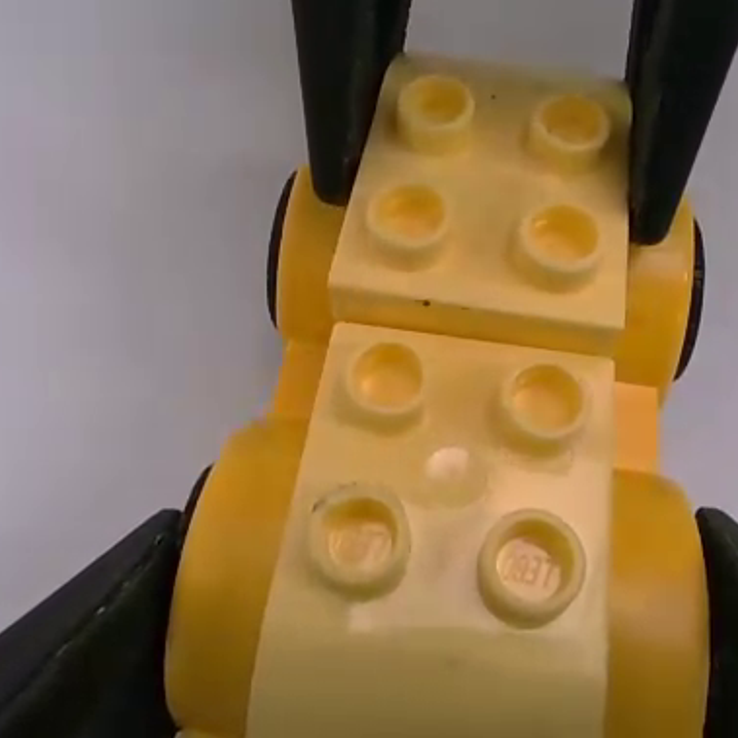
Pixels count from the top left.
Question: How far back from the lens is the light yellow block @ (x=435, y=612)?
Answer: Approx. 7.0cm

